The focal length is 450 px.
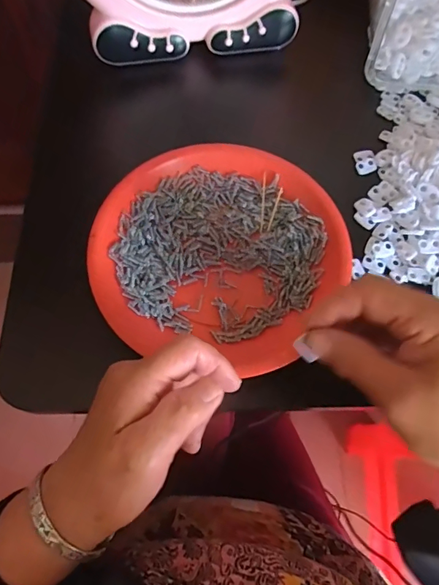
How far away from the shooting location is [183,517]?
14.44 inches

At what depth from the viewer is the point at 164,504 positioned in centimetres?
37.5

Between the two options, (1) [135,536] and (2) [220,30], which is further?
(2) [220,30]

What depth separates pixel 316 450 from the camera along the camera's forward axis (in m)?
1.014

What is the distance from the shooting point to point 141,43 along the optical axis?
1.392 ft

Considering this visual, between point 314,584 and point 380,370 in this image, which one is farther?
point 314,584

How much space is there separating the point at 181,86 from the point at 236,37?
8.1 centimetres

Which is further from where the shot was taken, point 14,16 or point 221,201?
point 14,16

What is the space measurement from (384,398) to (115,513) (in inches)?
5.84

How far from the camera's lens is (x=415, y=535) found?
24.6 centimetres

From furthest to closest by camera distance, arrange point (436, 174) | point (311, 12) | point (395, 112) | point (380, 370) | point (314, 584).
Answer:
point (311, 12) → point (395, 112) → point (436, 174) → point (314, 584) → point (380, 370)

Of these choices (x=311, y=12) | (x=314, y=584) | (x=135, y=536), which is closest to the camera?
(x=314, y=584)

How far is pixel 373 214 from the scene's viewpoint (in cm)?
38.5

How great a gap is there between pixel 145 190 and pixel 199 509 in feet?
0.880

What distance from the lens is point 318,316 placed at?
0.260 metres

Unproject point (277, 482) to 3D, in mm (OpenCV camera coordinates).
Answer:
(62, 202, 480)

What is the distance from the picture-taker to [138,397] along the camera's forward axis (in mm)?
233

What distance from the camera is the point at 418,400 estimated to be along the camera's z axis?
8.79 inches

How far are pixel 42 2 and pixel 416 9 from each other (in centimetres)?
41.5

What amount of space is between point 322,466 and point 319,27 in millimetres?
848

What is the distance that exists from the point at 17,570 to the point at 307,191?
32.0cm

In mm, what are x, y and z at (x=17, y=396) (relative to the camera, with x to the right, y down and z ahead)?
(-145, 75, 325)

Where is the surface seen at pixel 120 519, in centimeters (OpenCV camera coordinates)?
(-5.0, 11.5, 22.9)
